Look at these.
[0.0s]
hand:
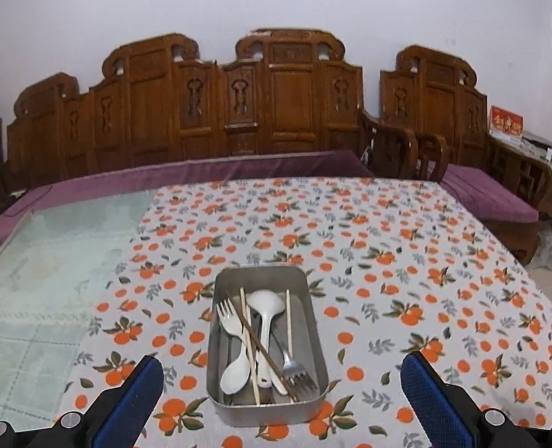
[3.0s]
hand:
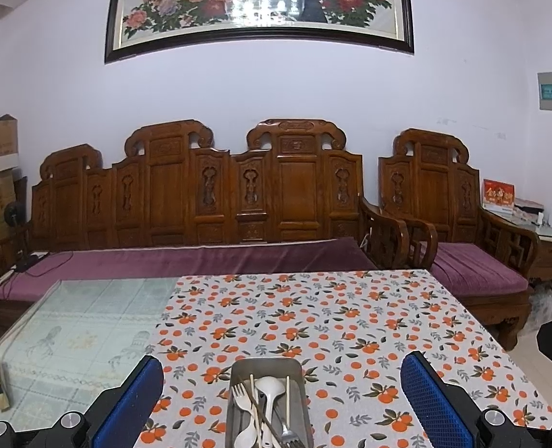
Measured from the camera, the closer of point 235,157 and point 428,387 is point 428,387.
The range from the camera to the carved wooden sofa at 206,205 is 155.7 centimetres.
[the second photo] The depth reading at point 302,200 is 156.5 centimetres.
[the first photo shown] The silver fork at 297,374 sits 30.9 centimetres from the camera.
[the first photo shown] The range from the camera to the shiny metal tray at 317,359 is 31.7 centimetres.
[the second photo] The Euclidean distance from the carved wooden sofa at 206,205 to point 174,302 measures 85.1 centimetres.
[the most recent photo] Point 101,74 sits 143.5 centimetres from the camera.
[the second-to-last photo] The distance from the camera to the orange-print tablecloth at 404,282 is 45.4 centimetres.
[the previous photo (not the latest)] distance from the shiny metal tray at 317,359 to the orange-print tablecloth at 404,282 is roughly 22.4 centimetres
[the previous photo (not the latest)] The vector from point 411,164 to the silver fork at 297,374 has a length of 81.6 centimetres.
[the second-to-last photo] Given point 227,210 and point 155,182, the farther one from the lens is point 155,182.
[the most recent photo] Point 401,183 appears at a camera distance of 157.4 centimetres.
